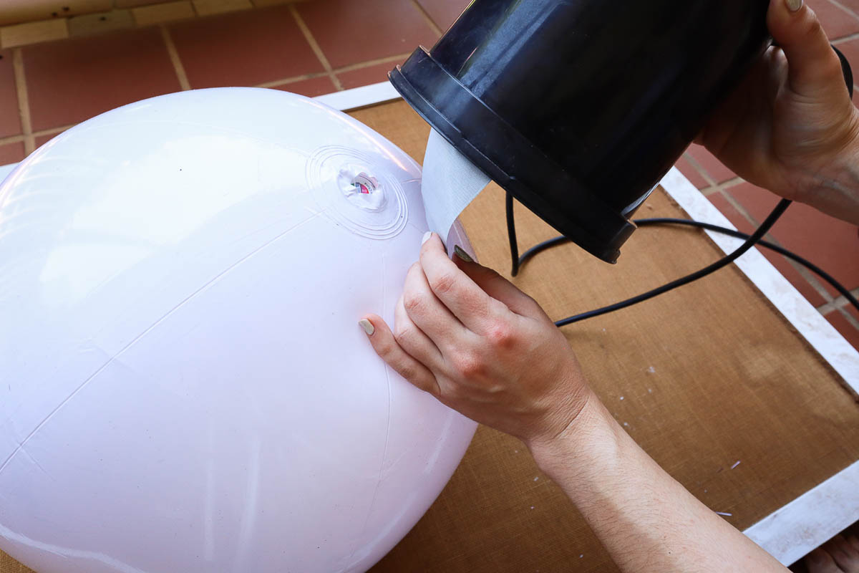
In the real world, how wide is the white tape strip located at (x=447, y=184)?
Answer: 0.052 m
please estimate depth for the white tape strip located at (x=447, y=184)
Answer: 0.688 m
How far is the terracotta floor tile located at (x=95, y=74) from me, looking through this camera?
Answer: 1.361 m
